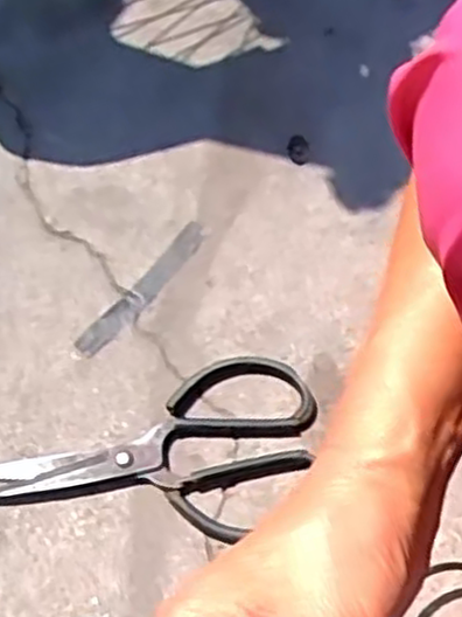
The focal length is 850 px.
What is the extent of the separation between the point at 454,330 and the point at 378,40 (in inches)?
18.59

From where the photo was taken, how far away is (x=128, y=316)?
0.60m

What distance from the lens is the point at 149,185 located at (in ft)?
2.15

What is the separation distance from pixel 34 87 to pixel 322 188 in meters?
0.25

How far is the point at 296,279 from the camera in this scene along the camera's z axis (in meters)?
0.61

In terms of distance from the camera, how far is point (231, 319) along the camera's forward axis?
595 mm

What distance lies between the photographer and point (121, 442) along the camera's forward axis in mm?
557

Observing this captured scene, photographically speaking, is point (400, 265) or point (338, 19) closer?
point (400, 265)

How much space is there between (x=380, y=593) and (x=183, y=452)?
30.7cm

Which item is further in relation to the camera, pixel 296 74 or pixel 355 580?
pixel 296 74

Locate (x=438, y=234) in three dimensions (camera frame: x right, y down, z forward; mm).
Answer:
(54, -19, 226)

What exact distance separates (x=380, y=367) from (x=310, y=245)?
0.33m

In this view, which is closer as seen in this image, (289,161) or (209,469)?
(209,469)

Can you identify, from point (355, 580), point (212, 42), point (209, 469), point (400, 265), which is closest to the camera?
point (355, 580)

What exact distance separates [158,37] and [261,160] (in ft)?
0.50

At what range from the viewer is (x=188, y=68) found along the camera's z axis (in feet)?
2.32

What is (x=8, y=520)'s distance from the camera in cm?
53.8

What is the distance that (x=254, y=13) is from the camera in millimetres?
730

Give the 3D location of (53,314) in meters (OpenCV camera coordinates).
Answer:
(-0.127, 0.005, 0.606)

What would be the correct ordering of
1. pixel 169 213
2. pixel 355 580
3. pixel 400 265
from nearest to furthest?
pixel 355 580 → pixel 400 265 → pixel 169 213

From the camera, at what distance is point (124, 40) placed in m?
0.72

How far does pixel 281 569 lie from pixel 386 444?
57mm

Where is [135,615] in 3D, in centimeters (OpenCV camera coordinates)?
(-5.7, 18.5, 50.6)
